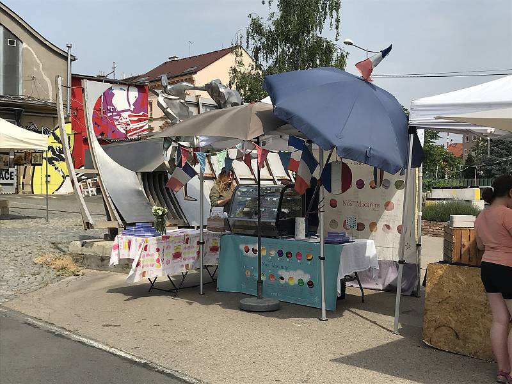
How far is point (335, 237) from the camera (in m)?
7.320
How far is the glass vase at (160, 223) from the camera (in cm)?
819.5
